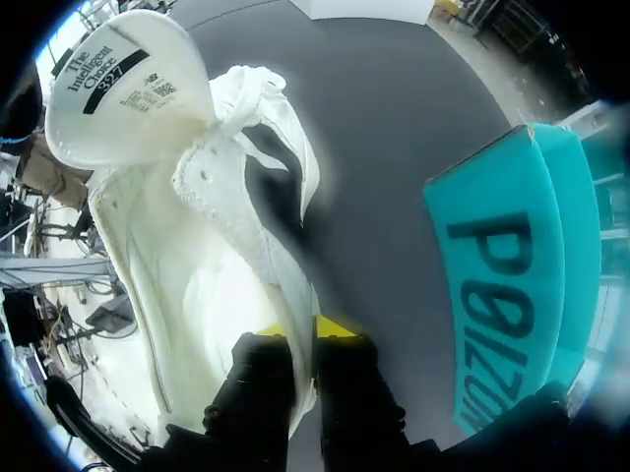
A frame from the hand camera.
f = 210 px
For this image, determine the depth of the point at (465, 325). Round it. approx. 7 inches
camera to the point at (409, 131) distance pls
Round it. approx. 8 inches
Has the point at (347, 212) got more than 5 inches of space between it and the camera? yes
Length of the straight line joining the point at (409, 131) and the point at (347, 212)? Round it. approx. 5 inches
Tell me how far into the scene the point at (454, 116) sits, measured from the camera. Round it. approx. 8 inches
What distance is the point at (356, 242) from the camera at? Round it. approx. 8 inches
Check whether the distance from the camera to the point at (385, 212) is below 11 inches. yes
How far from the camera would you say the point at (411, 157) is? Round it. approx. 8 inches
